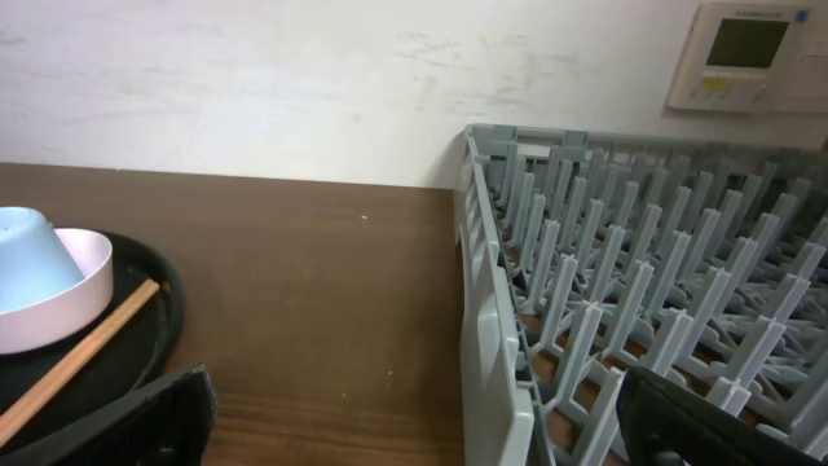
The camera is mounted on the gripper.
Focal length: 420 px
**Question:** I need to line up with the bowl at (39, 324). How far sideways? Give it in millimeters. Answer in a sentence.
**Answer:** Taken left-right from the claw, the bowl at (39, 324) is located 265 mm left.

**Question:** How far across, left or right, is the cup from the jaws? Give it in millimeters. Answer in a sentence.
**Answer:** The arm's lateral step to align the jaws with the cup is 269 mm left.

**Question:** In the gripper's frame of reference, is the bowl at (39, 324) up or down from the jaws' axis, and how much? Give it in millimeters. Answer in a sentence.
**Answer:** The TCP, moving up or down in the gripper's own frame to center on the bowl at (39, 324), needs to go 112 mm down.

